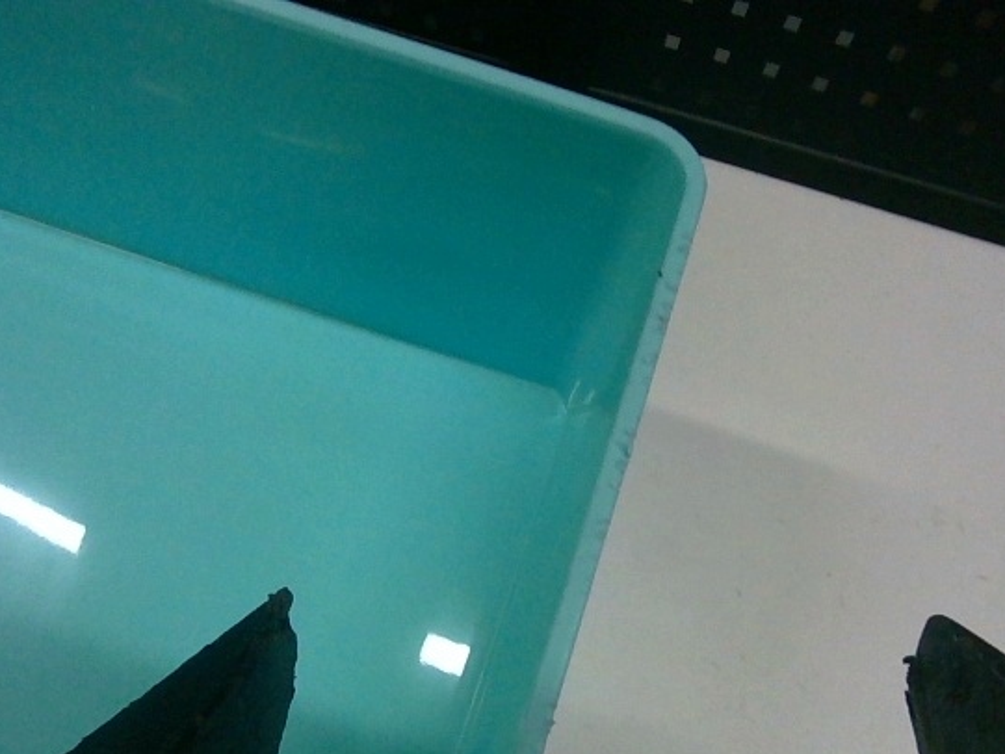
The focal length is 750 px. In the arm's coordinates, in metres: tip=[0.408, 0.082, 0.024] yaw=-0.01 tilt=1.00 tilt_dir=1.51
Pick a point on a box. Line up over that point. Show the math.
Box: pixel (264, 372)
Going straight down, the gripper lands at: (604, 627)
Gap right in the picture: about -0.084 m
Gap up in the picture: about 0.095 m
Picture right, in the arm's axes = (cos(yaw), sin(yaw)) = (cos(-0.01), sin(-0.01)) = (1.000, -0.010)
Picture up, in the arm's axes = (-sin(yaw), cos(yaw)) = (0.010, 1.000)
Move = gap right * picture right + gap up * picture up = -0.084 * (1.000, -0.010) + 0.095 * (0.010, 1.000) = (-0.083, 0.096) m
New position = tip + move = (0.408, 0.082) + (-0.083, 0.096) = (0.325, 0.178) m
Length of the move = sqrt((-0.083)^2 + 0.096^2) = 0.127 m
Lined up already (within 0.02 m)? 0.127 >= 0.02, so no
